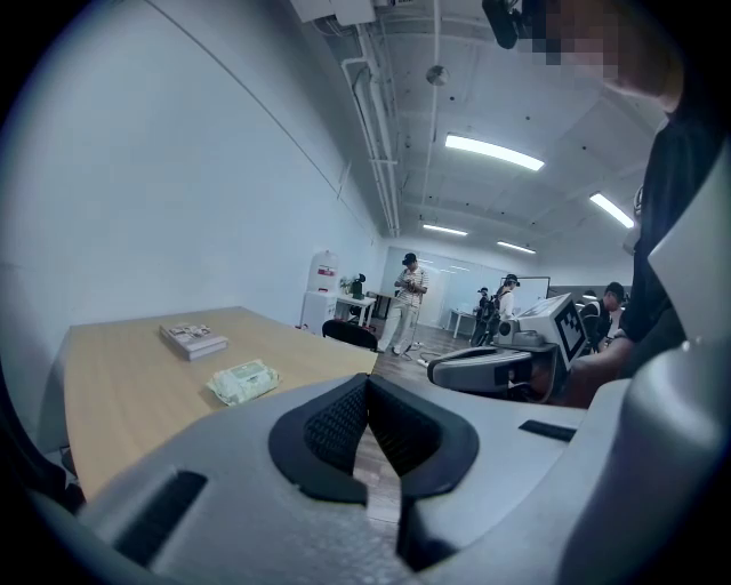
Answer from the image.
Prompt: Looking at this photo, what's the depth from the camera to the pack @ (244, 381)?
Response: I'd estimate 35.6 cm.

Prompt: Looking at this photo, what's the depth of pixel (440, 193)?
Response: I'd estimate 425.0 cm.

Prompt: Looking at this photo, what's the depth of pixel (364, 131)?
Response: I'd estimate 161.9 cm.

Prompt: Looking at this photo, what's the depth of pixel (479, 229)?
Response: I'd estimate 472.5 cm.

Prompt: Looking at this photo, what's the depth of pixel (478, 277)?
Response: I'd estimate 485.4 cm.

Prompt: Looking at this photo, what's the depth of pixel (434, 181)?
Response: I'd estimate 377.4 cm.

